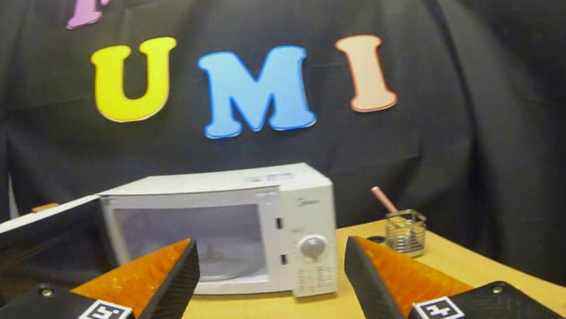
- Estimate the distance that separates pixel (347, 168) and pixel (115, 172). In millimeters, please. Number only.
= 727
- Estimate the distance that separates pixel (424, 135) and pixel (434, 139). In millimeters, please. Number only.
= 36
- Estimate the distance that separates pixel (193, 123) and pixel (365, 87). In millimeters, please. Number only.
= 551
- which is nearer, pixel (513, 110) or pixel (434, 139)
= pixel (513, 110)
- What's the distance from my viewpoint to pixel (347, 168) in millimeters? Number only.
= 868
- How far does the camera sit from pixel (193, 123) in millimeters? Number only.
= 842
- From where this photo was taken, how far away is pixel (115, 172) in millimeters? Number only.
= 821
